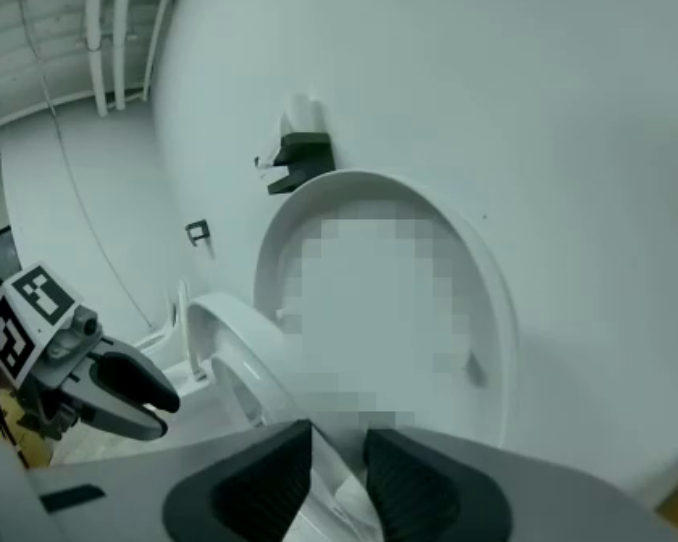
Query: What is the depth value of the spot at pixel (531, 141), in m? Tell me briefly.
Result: Roughly 0.24 m.
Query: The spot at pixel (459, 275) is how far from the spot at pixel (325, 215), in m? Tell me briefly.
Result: approx 0.17 m
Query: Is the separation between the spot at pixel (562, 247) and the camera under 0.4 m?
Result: Yes.
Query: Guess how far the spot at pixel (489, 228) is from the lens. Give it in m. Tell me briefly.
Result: Depth: 0.32 m.
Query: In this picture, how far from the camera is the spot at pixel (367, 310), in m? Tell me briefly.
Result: Its depth is about 0.26 m.
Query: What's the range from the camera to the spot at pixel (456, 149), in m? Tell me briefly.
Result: That's 0.32 m.
